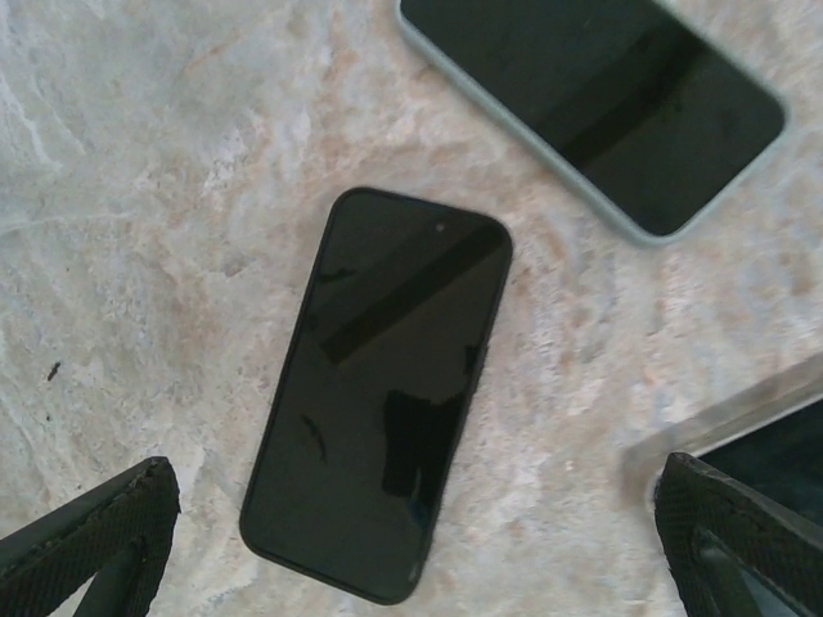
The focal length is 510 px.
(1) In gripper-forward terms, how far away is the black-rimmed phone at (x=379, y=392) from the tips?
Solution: 88 millimetres
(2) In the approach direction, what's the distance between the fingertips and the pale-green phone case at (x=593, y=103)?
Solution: 135 millimetres
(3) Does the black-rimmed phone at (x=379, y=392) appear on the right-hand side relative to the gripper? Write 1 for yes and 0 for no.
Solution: 0
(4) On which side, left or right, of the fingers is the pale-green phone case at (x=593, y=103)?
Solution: right
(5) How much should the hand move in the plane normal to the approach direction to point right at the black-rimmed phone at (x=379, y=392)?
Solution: left 13 millimetres / down 44 millimetres
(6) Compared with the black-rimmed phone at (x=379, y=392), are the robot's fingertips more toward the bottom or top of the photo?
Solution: bottom
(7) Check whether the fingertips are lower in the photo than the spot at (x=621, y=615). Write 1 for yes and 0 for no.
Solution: 0
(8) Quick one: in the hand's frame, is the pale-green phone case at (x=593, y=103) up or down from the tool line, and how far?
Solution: up 56 millimetres
